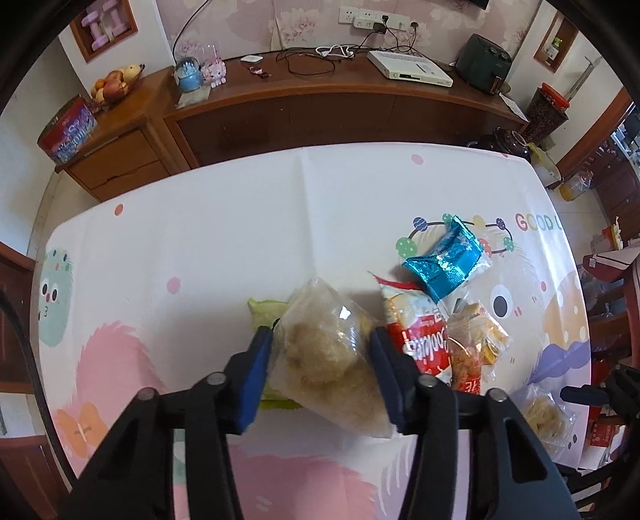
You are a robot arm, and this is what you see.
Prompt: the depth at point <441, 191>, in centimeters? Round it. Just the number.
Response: 19

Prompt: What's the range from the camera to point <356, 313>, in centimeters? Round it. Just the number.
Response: 12

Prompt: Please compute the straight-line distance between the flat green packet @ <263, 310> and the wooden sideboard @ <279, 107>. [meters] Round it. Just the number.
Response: 0.86

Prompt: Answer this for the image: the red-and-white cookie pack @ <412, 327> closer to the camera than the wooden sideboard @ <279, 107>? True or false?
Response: True.

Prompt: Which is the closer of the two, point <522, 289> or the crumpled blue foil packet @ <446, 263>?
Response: crumpled blue foil packet @ <446, 263>

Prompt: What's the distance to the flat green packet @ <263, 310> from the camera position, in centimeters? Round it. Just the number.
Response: 16

